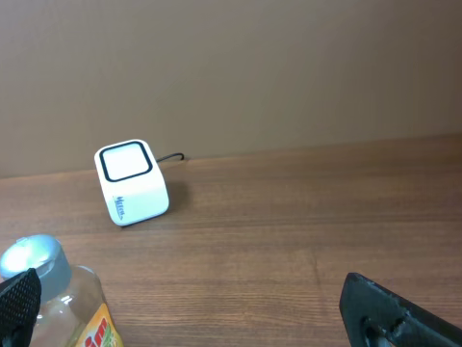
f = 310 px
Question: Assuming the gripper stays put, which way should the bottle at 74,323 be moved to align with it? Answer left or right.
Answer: right

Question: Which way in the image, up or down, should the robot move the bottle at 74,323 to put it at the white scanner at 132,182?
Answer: up

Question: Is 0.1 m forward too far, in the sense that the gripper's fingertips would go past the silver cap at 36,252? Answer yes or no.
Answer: yes

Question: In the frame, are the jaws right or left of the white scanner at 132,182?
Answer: right

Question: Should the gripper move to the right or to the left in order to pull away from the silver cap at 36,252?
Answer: right

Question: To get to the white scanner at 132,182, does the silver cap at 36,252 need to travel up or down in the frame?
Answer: up

